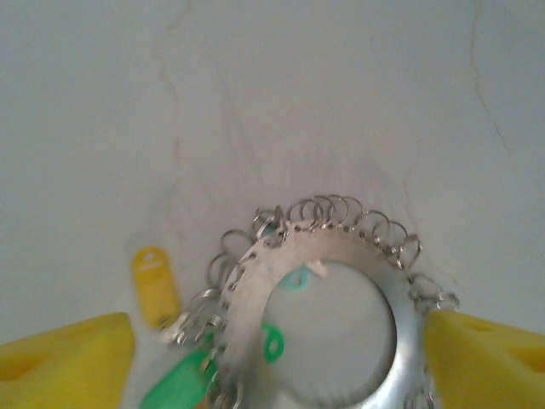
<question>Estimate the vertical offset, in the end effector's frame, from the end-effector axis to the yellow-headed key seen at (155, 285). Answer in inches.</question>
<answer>down 2.2</answer>
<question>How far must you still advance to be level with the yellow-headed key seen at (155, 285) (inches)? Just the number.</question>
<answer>3.4</answer>
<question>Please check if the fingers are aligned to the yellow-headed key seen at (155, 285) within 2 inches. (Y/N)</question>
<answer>N</answer>
